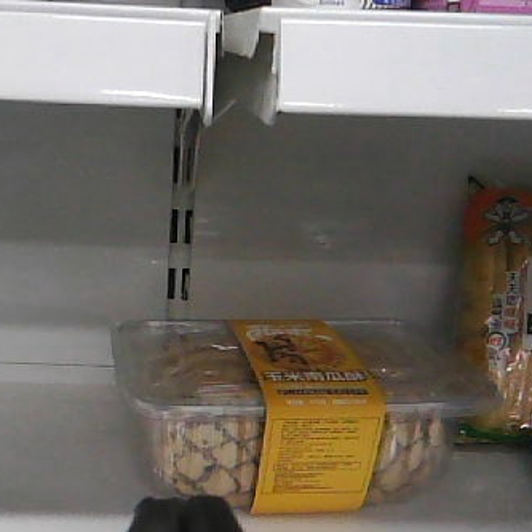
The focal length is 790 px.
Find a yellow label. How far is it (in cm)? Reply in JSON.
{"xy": [321, 398], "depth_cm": 48.3}
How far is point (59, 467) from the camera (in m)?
0.560
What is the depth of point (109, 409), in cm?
64.4
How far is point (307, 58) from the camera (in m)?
0.247
